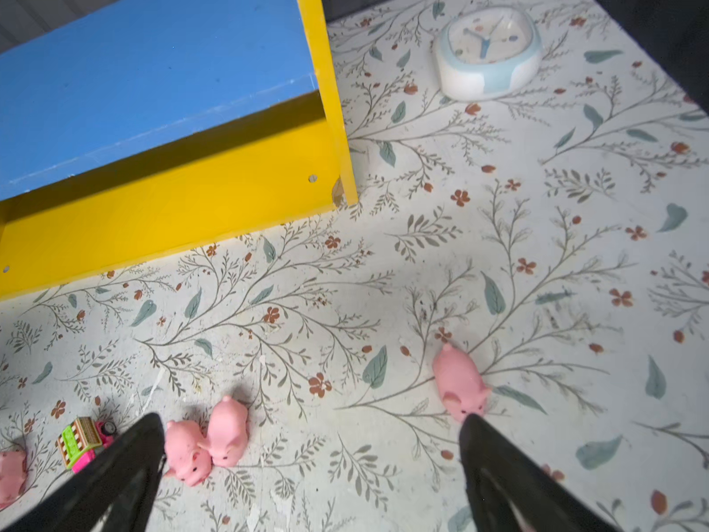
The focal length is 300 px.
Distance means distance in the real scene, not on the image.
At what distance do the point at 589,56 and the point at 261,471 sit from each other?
1.589ft

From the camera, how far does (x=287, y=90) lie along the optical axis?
185 mm

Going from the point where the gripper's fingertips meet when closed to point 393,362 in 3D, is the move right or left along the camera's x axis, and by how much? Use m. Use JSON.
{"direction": "right", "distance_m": 0.045}

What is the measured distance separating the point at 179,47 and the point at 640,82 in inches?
16.46

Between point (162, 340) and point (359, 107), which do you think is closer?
point (162, 340)

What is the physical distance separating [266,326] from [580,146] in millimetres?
330

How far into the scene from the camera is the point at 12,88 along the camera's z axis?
0.785 ft

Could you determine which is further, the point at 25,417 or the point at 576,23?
the point at 576,23

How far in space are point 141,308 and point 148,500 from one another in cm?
29.0

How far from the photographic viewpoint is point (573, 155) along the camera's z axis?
0.301 meters

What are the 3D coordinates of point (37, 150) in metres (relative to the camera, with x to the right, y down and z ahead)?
(-0.246, -0.084, 0.197)

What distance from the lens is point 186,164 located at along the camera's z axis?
348mm

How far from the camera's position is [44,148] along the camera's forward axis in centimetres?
19.6

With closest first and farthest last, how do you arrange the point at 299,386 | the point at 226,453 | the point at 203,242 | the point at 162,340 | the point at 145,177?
the point at 226,453
the point at 299,386
the point at 162,340
the point at 203,242
the point at 145,177

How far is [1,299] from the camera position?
325 millimetres

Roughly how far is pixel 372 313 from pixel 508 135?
0.216 m

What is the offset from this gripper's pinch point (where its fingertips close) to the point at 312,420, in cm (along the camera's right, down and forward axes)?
(-2.1, 7.0, 15.0)

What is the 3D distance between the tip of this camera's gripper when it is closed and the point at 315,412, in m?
0.166

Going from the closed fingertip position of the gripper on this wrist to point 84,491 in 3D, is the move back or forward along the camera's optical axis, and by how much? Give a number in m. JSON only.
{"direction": "back", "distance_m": 0.038}

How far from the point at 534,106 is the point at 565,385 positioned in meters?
0.249

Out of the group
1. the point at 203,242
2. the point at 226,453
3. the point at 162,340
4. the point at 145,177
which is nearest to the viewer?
the point at 226,453

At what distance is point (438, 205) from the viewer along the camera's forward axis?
300mm

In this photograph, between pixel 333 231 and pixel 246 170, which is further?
pixel 246 170

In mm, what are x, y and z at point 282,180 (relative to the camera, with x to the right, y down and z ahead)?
(-82, -89, 322)

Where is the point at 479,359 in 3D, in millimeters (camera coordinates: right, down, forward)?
(94, 67, 248)

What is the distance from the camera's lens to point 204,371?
268mm

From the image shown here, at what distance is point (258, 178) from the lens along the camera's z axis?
1.075ft
